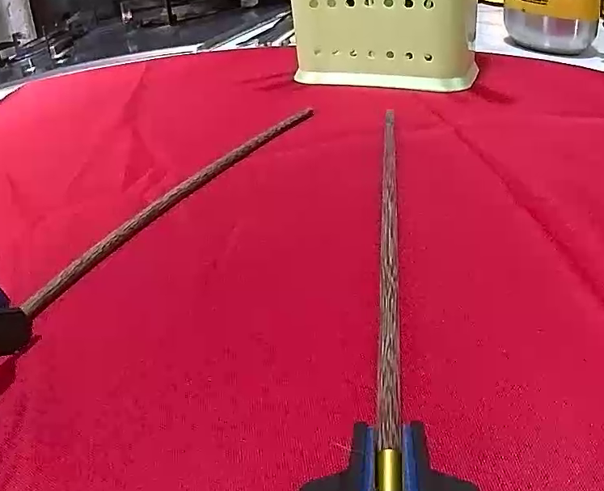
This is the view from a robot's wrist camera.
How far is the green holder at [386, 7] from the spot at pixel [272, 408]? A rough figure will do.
0.29 meters.
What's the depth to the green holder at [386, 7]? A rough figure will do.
0.33 meters.
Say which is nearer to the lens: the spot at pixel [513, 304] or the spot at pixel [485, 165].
The spot at pixel [513, 304].
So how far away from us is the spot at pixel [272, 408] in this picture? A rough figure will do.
0.14 meters.
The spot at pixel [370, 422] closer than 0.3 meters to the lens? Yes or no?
Yes.
